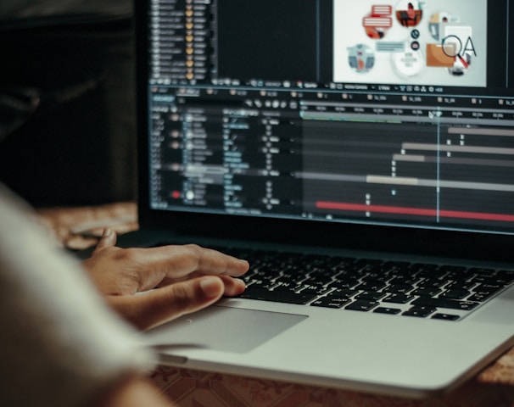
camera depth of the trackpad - 1.24 metres.
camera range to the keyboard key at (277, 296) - 1.33 metres.
